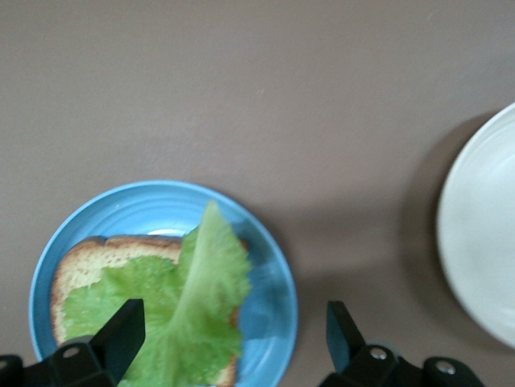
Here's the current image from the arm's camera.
To touch the bread seen at (79, 269) and then the lettuce seen at (190, 297), should the gripper travel to the left or right?
Answer: right
Turn this photo 90° to the right: does the bread seen at (79, 269) end up below or above the lettuce seen at (190, 297)?
Answer: above
With col = 1 - int(2 * x / width), which index would the plate seen at (165, 207) get, column 1 or column 0?
Answer: column 1
Would a small pan to the right move the plate seen at (165, 207) closer to the edge of the picture?
Answer: yes
